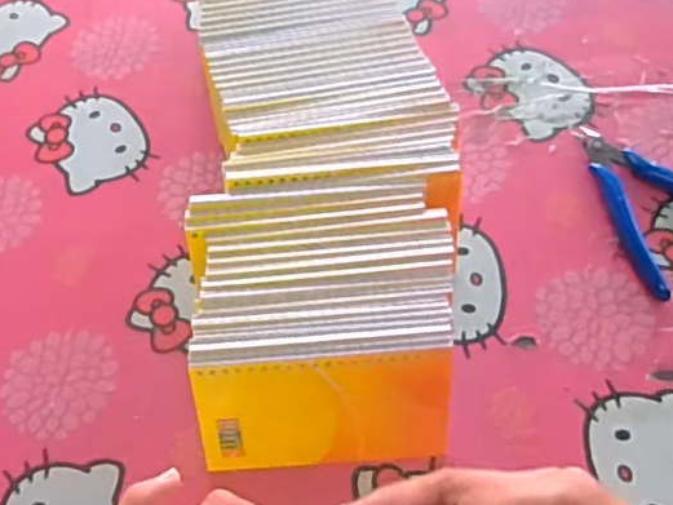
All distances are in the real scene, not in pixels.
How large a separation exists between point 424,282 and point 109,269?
206 mm

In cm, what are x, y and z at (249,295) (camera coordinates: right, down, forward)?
(-4.5, 2.1, 38.7)

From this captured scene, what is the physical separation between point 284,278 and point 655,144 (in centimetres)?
28.7

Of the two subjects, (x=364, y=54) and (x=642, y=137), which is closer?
(x=364, y=54)

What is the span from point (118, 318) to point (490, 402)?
226mm

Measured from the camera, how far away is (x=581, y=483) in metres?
0.292

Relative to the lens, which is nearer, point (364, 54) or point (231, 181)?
point (231, 181)

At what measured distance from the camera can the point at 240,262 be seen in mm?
394

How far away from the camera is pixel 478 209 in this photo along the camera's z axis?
1.608ft

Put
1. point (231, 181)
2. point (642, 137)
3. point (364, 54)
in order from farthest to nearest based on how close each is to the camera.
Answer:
point (642, 137) > point (364, 54) > point (231, 181)

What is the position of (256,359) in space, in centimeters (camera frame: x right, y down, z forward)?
(-4.0, 5.2, 37.6)

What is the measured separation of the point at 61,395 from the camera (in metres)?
0.438

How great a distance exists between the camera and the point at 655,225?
48.6cm

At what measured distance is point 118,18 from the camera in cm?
56.8

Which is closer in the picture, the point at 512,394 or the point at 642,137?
the point at 512,394

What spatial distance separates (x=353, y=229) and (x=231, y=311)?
0.079 metres

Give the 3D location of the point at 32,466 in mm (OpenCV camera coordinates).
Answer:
(-169, 118, 421)

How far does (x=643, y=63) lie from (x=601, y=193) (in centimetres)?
12.9

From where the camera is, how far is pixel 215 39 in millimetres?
457

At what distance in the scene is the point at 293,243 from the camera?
0.400 metres

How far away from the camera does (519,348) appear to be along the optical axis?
0.450 metres

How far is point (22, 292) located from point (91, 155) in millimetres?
107

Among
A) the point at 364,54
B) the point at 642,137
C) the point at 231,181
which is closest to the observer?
the point at 231,181
